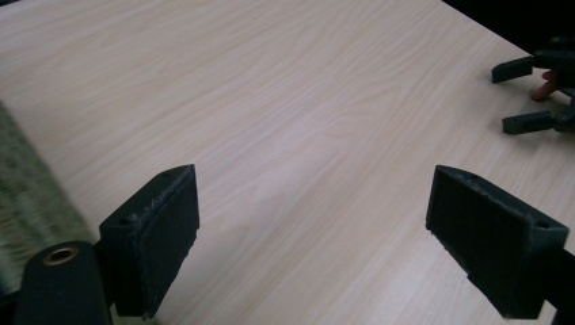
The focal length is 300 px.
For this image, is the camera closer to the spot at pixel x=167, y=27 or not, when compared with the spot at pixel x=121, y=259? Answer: no
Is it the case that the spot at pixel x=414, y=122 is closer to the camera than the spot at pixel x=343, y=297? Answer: no
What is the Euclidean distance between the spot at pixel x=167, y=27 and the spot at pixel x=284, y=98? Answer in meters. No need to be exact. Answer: The distance is about 0.16 m.
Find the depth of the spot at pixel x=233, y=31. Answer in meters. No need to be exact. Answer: It's roughly 0.35 m from the lens.
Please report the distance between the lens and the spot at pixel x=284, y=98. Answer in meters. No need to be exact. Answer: 0.31 m or so.
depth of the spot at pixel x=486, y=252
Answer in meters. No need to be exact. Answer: 0.07 m from the camera.
